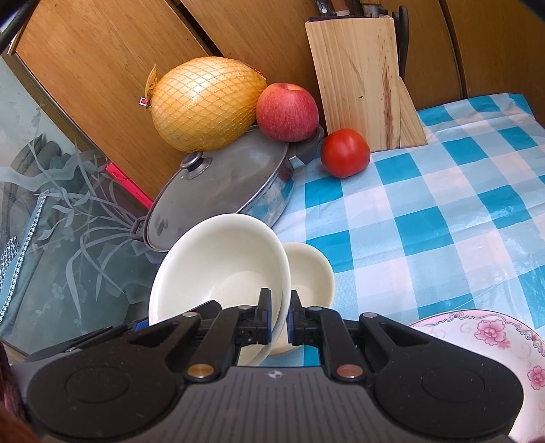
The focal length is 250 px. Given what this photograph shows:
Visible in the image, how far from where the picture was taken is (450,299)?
0.182 meters

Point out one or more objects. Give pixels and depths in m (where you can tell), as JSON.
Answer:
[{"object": "flowered plate", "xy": [494, 344]}, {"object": "smaller cream bowl", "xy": [308, 272], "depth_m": 0.221}]

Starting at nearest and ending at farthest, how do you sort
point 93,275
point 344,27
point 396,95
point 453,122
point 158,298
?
point 158,298
point 344,27
point 396,95
point 453,122
point 93,275

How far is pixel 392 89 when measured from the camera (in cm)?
26.2

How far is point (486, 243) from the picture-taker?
18.7 centimetres

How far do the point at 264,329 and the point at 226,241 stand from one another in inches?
3.42

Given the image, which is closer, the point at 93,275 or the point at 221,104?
the point at 221,104

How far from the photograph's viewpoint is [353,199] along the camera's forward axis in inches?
12.31

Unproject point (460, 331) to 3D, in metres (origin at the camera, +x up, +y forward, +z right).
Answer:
(-0.065, 0.131, 0.127)

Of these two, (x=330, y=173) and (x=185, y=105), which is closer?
(x=185, y=105)

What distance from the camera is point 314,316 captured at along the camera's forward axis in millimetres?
100

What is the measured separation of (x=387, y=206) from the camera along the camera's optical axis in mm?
281

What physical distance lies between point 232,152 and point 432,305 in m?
0.304

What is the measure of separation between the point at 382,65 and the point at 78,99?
22.82 inches

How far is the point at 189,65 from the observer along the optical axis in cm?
26.3

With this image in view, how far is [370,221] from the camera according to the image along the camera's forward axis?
0.279 m

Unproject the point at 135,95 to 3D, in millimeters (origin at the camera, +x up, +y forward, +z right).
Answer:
(272, 381, -268)

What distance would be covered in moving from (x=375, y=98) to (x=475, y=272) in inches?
9.62
